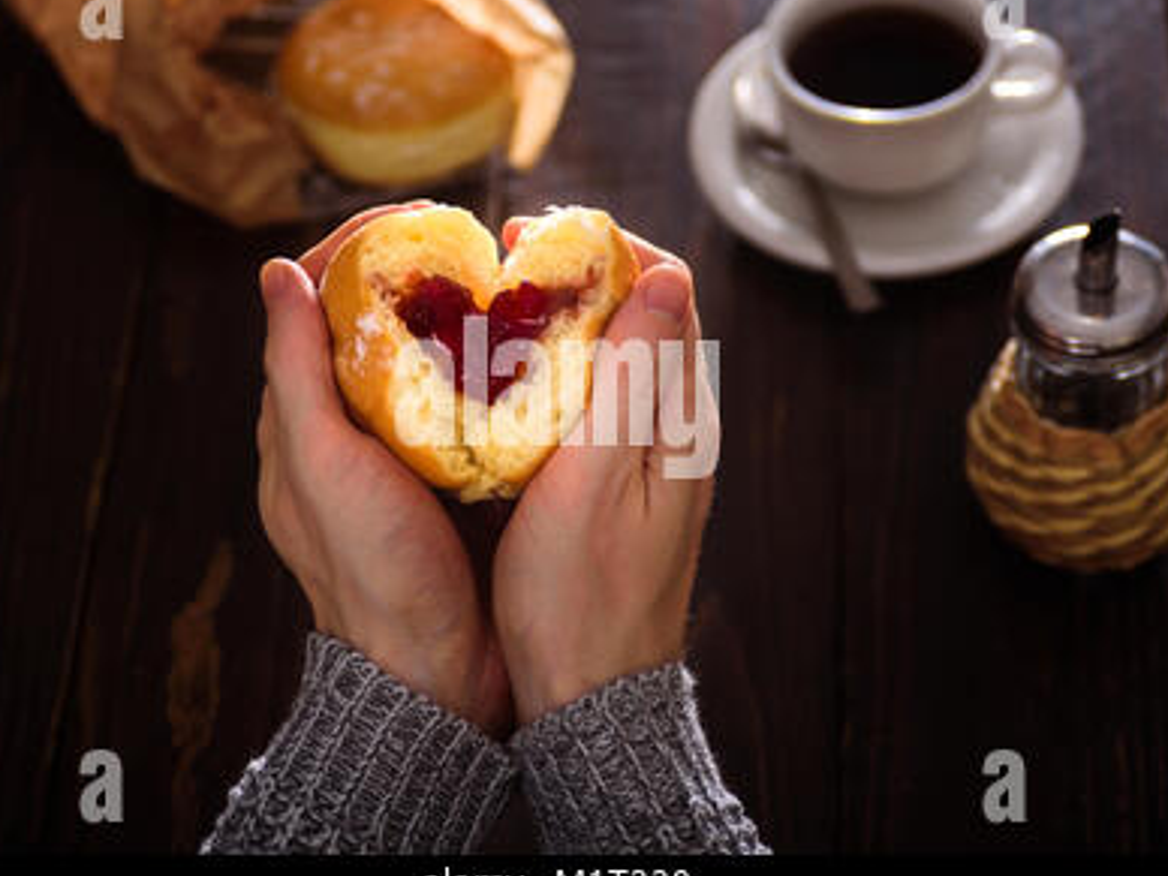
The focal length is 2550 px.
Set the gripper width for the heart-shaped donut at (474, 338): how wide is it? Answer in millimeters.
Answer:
100 millimeters.
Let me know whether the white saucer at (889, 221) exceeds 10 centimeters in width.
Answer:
Yes.
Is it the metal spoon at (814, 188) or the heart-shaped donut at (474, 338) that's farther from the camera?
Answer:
The metal spoon.
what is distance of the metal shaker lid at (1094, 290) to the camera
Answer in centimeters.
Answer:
85.5 centimeters.
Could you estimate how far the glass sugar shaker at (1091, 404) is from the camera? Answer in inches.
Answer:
34.6 inches.
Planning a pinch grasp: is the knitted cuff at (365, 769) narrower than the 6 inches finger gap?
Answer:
Yes.
